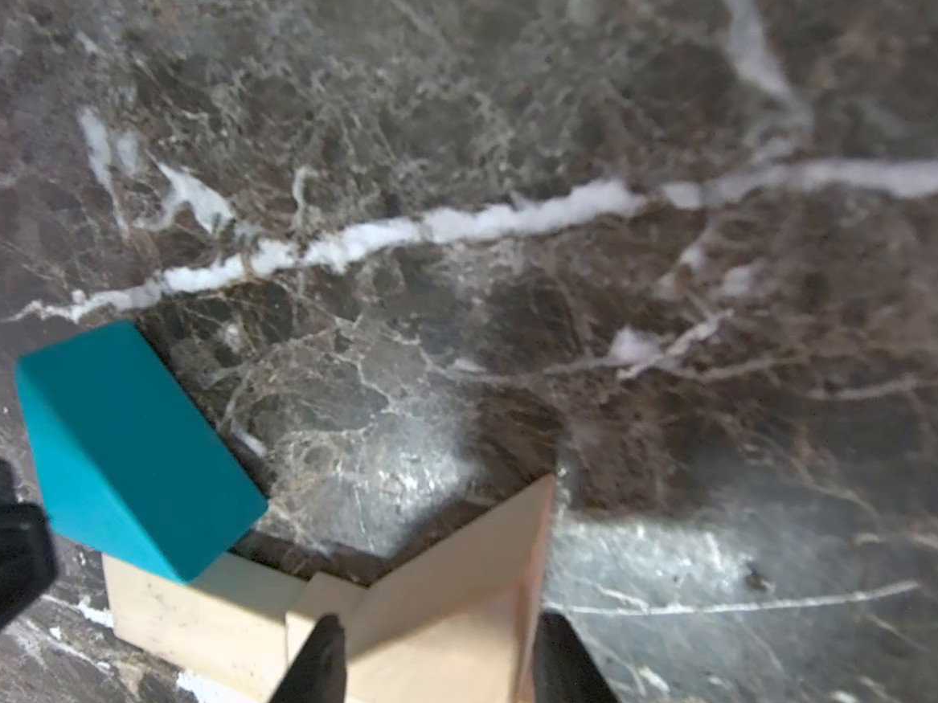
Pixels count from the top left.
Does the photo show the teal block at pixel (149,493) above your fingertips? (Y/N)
Y
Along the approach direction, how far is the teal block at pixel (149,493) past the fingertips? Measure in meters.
0.029 meters
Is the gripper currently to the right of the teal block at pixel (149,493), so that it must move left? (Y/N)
Y
